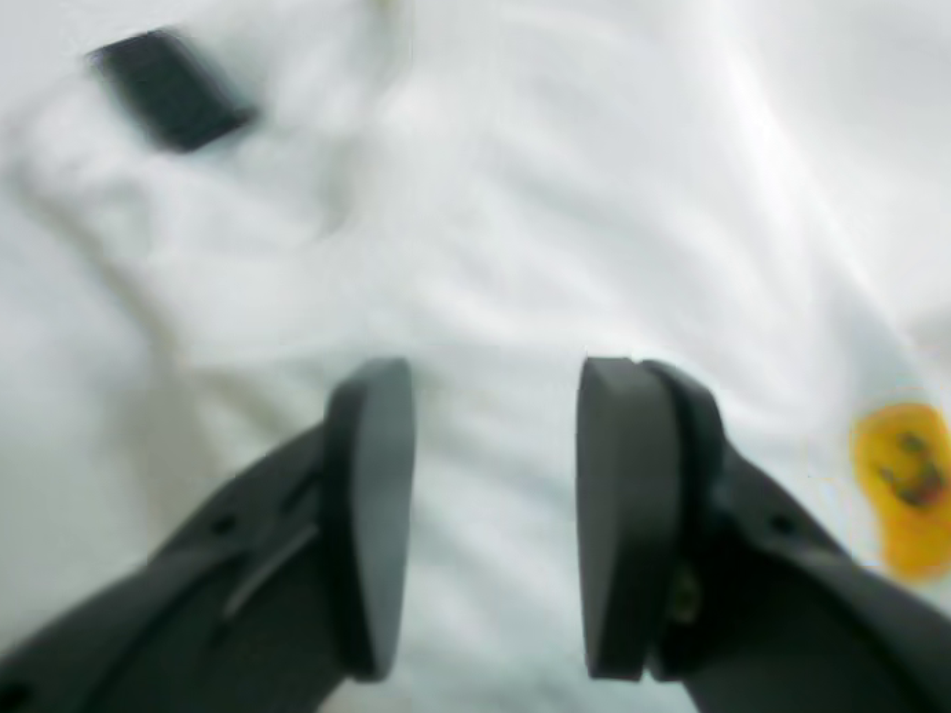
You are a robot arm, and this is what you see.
Q1. how wide the tag is, in cm?
A1. Around 2.5 cm, I'd say.

Q2. I'd like the real length of the tag, please. (in cm)
A2. around 4.1 cm

Q3. Taking depth into account, what's the distance between the star seen at (915, 492) and the T-shirt seen at (556, 198), in cm?
A3. approx 12.8 cm

Q4. How far away does the tag sit from the point where this was shot, in cm?
A4. Looks like 20.8 cm.

Q5. depth of the T-shirt
(in cm)
A5. I'd estimate 20.8 cm.

Q6. Estimate depth: the star. (in cm)
A6. Depth: 20.6 cm.

